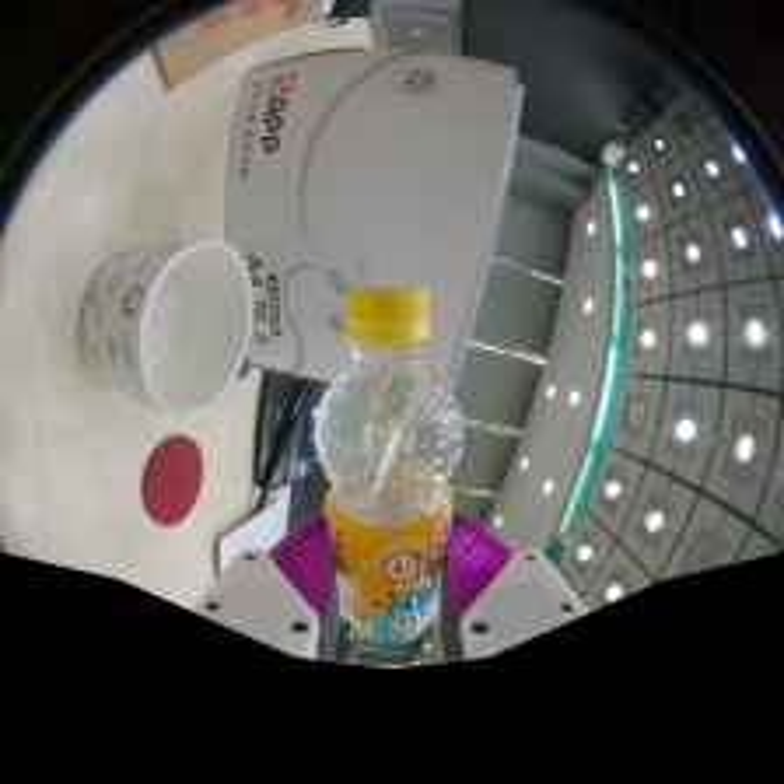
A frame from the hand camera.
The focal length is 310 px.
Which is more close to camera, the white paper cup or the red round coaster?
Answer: The white paper cup.
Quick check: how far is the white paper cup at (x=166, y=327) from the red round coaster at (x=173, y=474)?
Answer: 13.0 centimeters.
